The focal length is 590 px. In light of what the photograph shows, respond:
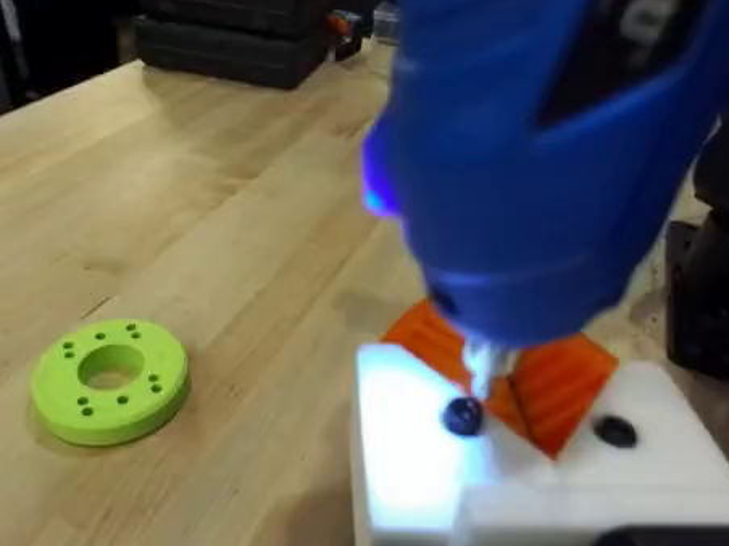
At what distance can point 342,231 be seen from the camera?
20.54 inches

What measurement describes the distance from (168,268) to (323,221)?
14.6 centimetres

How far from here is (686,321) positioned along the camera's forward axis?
1.460 feet

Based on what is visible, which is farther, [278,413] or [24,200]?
[24,200]

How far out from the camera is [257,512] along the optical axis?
302mm

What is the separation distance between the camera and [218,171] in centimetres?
58.8

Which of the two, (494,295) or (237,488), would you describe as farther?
(237,488)

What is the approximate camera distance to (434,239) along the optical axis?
8.7 centimetres

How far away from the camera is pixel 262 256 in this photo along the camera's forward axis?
479 mm

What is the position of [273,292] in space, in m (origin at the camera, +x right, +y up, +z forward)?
(-0.070, -0.015, 0.445)

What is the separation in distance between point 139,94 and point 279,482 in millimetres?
581

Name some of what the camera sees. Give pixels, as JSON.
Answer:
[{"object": "dark screw", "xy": [463, 414]}]

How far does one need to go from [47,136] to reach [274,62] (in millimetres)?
292

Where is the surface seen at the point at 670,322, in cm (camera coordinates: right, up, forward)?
(22.8, -3.7, 45.2)

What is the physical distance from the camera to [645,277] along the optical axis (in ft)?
1.669

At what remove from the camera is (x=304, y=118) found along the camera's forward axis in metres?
0.709

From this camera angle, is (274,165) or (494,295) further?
(274,165)

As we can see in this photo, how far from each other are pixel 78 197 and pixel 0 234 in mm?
77
